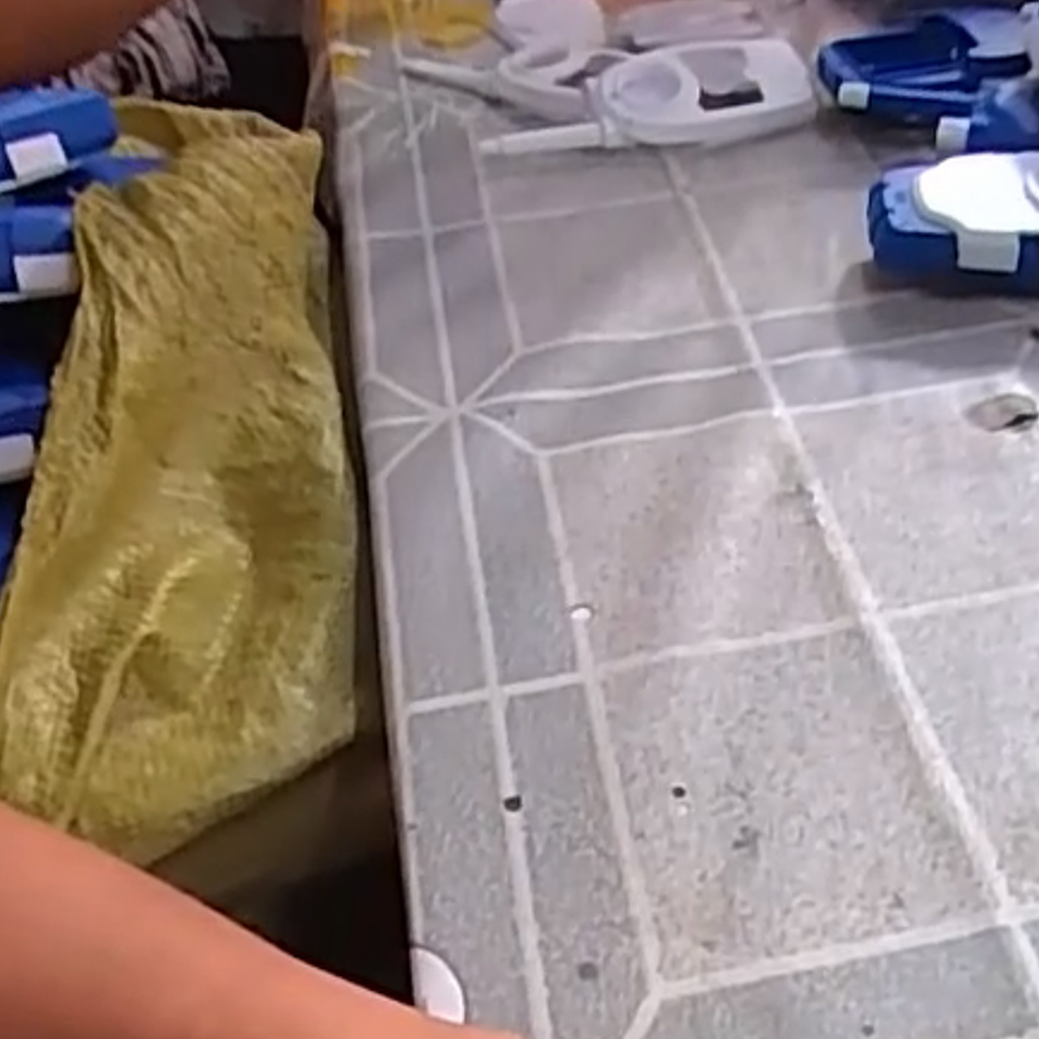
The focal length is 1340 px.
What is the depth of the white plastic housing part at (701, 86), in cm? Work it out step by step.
Opposite edges: (590, 106), (810, 79)
True size ≈ 9.9 cm
Size in the image = sqrt((810 - 590)^2 + (106 - 79)^2) = 222 px
Distance = focal length * true size / size in the image = 1340 * 9.9 / 222 = 59.8 cm
